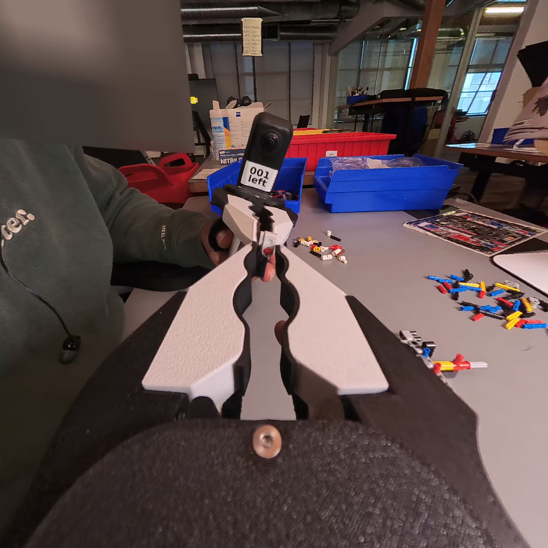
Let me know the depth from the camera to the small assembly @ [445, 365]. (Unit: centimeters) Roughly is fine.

22 cm

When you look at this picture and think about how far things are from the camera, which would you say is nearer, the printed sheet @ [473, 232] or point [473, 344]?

point [473, 344]

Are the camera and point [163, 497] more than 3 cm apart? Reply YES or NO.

YES

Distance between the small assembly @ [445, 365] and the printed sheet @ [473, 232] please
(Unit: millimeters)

394 mm

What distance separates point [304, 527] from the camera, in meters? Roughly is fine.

0.04 m

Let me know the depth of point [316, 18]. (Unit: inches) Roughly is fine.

192 in

